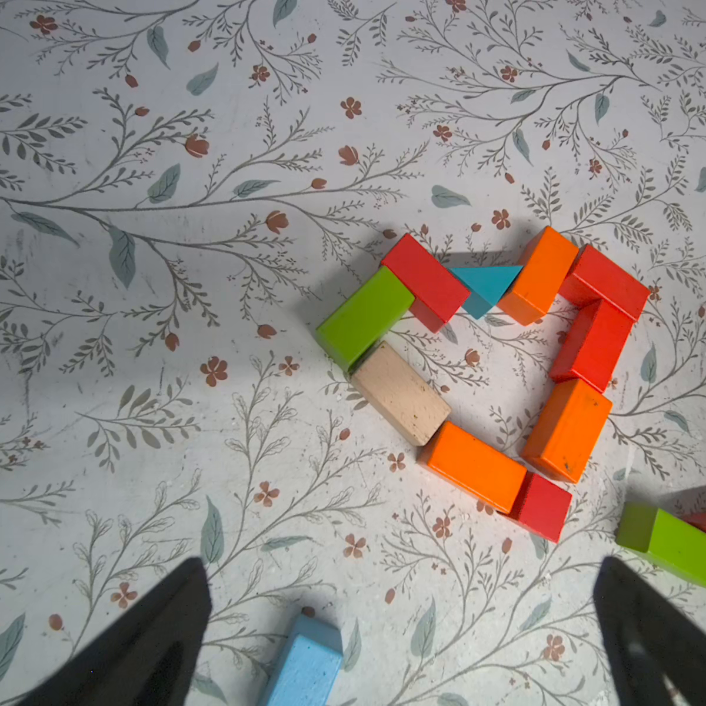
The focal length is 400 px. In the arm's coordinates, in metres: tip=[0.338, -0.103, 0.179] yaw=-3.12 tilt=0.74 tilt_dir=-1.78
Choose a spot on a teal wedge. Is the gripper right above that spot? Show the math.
Teal wedge: pixel (483, 287)
Where the gripper would land: (347, 504)
Offset right in the picture: about 0.087 m
Offset up in the picture: about 0.132 m
Picture right, in the arm's axes = (cos(yaw), sin(yaw)) = (cos(-3.12), sin(-3.12)) = (-1.000, -0.022)
Picture up, in the arm's axes = (-sin(yaw), cos(yaw)) = (0.022, -1.000)
Move = offset right * picture right + offset up * picture up = 0.087 * (-1.000, -0.022) + 0.132 * (0.022, -1.000) = (-0.084, -0.134) m
Goal = tip + move = (0.338, -0.103) + (-0.084, -0.134) = (0.254, -0.237) m
Length of the move = sqrt((-0.084)^2 + (-0.134)^2) = 0.158 m
Lined up (within 0.02 m)? 0.158 >= 0.02, so no
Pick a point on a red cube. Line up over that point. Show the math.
Red cube: pixel (543, 508)
Where the gripper would land: (347, 504)
Offset right in the picture: about 0.119 m
Offset up in the picture: about -0.003 m
Picture right, in the arm's axes = (cos(yaw), sin(yaw)) = (cos(-3.12), sin(-3.12)) = (-1.000, -0.022)
Picture up, in the arm's axes = (-sin(yaw), cos(yaw)) = (0.022, -1.000)
Move = offset right * picture right + offset up * picture up = 0.119 * (-1.000, -0.022) + (-0.003) * (0.022, -1.000) = (-0.119, 0.000) m
Goal = tip + move = (0.338, -0.103) + (-0.119, 0.000) = (0.219, -0.103) m
Length of the move = sqrt((-0.119)^2 + 0.000^2) = 0.119 m
Lined up to begin with (within 0.02 m)? 0.119 >= 0.02, so no
